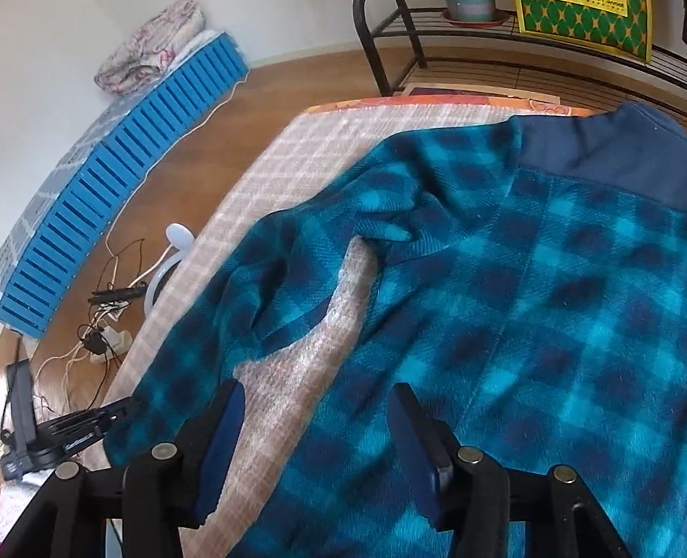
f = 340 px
viewer distance to the blue slatted pallet at (114, 179) (mm) = 1257
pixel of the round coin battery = Not visible.
black rack in frame = Yes.
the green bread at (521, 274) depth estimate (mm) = No green bread in this image.
